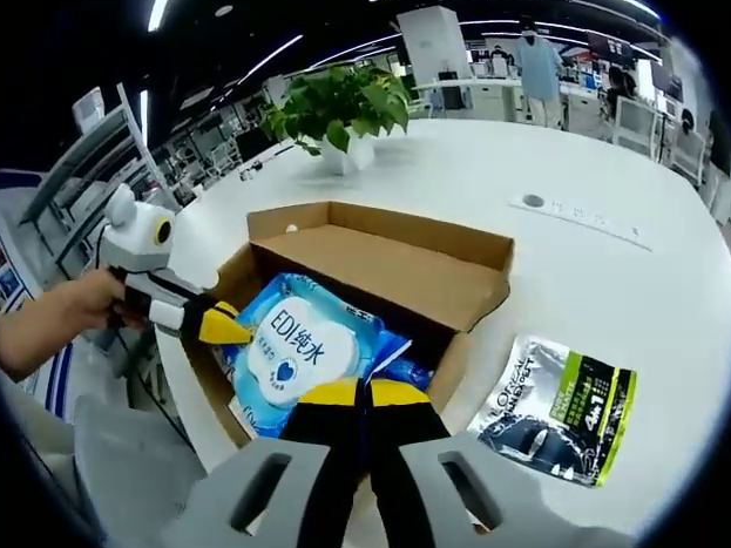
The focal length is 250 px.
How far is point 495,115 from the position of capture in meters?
2.141

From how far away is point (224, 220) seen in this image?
0.696 metres

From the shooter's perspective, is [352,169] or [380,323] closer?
[380,323]

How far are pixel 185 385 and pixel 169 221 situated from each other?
25.4 cm

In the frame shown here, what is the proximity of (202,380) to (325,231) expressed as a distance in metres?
0.266

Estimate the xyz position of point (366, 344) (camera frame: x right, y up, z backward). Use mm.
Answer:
(1, -42, -143)

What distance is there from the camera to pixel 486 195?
38.7cm

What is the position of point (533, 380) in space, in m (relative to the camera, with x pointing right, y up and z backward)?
(0.153, -0.099, -0.173)

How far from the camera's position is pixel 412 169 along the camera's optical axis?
0.534 meters

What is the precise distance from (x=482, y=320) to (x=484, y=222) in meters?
0.173

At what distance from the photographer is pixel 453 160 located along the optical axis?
0.519 metres

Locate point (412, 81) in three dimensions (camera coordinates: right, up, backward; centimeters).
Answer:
(105.7, 427.3, -420.5)

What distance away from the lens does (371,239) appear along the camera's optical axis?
1.097 ft

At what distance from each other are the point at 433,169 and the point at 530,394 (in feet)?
1.584

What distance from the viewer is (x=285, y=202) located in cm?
61.1

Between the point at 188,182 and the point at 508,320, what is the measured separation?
228.73 inches

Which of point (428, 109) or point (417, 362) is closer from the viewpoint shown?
point (417, 362)

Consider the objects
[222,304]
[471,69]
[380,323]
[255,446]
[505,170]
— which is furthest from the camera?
[471,69]

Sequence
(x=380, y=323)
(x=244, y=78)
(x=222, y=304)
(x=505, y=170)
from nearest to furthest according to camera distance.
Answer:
(x=380, y=323) → (x=222, y=304) → (x=505, y=170) → (x=244, y=78)

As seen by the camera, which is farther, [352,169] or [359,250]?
[352,169]

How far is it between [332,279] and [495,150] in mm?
567

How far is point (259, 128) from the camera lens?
7.740ft

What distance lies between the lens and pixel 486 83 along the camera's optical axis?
191.9 centimetres
